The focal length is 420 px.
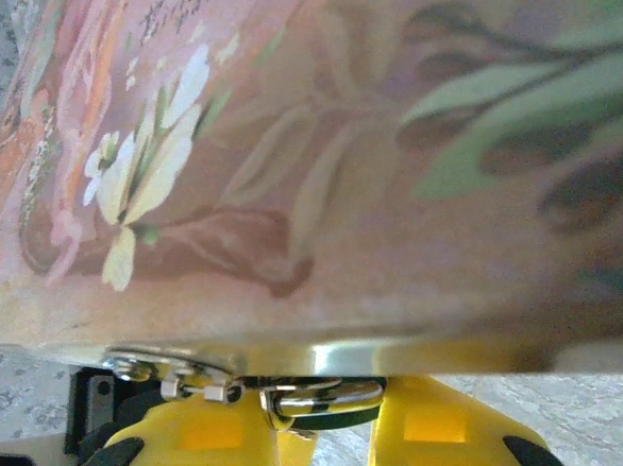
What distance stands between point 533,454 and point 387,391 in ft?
0.084

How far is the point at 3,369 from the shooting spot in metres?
0.545

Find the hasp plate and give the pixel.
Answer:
(178, 376)

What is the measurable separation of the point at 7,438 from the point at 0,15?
545 millimetres

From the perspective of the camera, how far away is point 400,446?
0.201 feet

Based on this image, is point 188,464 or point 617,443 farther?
point 617,443

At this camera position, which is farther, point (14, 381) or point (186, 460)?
point (14, 381)

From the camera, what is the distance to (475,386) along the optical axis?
19.9 cm

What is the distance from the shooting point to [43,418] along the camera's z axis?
587 mm

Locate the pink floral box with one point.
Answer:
(295, 137)

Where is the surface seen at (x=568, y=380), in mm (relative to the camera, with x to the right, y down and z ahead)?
(107, 62, 170)

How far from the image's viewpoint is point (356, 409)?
7.3 cm

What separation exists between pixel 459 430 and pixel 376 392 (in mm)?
17

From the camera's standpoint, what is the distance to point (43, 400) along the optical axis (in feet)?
1.916

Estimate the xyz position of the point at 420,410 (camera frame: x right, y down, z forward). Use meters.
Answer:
(0.019, 0.030, 0.071)

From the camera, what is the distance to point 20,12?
44.8 centimetres

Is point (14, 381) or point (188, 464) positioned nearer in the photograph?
point (188, 464)

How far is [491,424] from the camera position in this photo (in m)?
0.065
